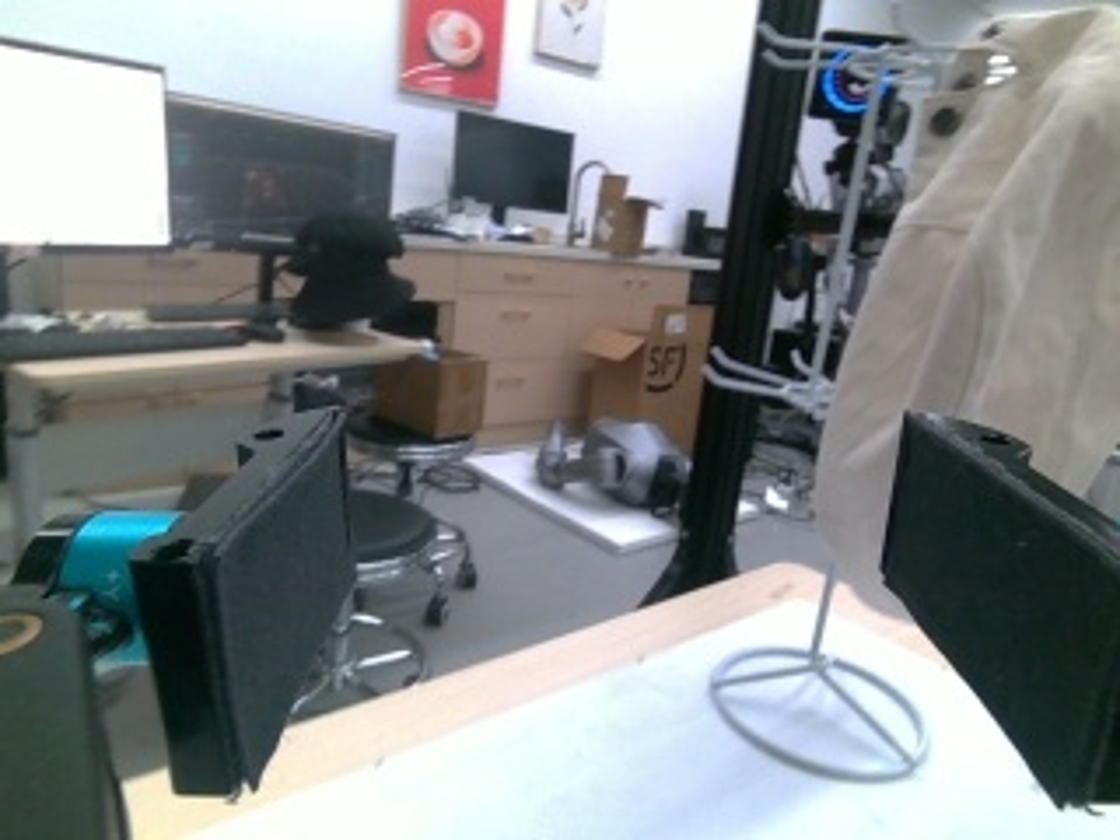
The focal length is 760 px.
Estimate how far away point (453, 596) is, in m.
1.947
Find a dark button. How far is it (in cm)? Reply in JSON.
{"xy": [946, 120], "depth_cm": 33.9}
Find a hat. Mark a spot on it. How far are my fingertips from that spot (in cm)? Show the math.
Where the fingertips would meet: at (611, 469), depth ~ 11.4 cm
Hat: at (348, 239), depth ~ 158.4 cm
Ahead = object depth - fingertip depth = 158.4 - 11.4 = 147.0 cm
Right of the fingertips ~ -42.4 cm
Down from the fingertips ~ -38.3 cm
Distance = sqrt(ahead**2 + right**2 + down**2) = sqrt(147.0**2 + (-42.4)**2 + (-38.3)**2) = 157.7 cm
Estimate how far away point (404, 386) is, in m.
1.763
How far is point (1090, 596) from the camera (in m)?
0.069
